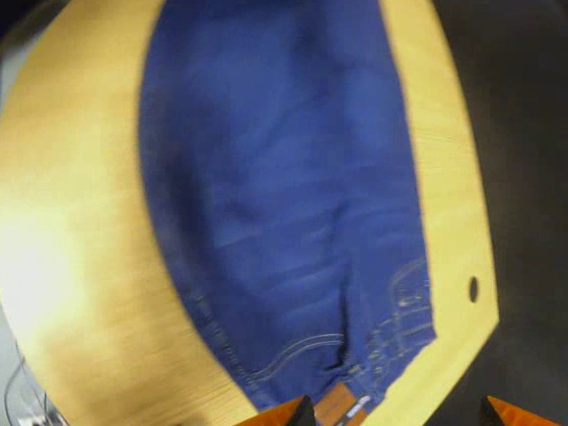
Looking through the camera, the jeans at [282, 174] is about 272 millimeters away.
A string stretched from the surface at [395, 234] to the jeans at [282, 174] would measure 165 millimeters.
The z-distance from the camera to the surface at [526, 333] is 487 millimeters.
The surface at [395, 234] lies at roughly 354 millimeters from the camera.
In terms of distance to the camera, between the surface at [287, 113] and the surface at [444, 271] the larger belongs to the surface at [444, 271].
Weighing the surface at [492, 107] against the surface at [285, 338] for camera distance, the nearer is the surface at [285, 338].
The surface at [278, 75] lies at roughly 276 millimeters from the camera.
